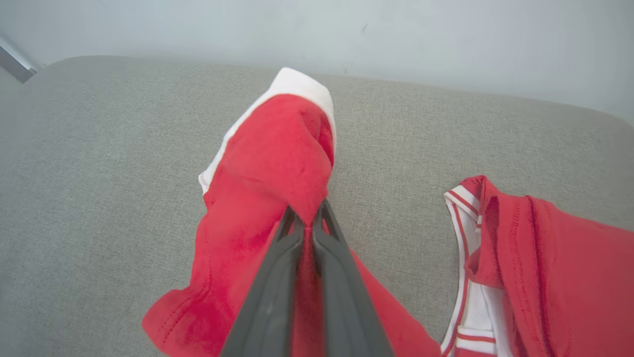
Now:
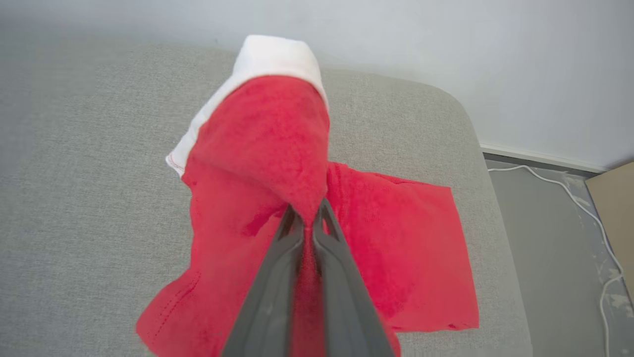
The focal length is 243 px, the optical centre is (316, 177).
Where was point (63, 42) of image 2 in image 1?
[233, 73]
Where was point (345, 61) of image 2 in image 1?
[482, 84]
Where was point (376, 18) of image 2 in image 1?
[531, 37]
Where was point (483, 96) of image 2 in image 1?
out of view
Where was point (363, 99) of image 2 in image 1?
[528, 125]
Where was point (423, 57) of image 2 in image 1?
[582, 78]
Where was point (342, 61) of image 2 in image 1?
[478, 83]
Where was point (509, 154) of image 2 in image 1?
out of view
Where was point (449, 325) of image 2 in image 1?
out of view
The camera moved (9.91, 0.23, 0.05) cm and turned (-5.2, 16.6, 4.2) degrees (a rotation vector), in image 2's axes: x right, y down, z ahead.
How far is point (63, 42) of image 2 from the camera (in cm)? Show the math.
Match in image 1: (233, 73)
Lens distortion: too large to triangulate
Depth by eye ≈ 30.0 cm
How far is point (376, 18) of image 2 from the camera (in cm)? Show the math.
Match in image 1: (531, 37)
Lens distortion: too large to triangulate
Depth by eye ≈ 41.7 cm
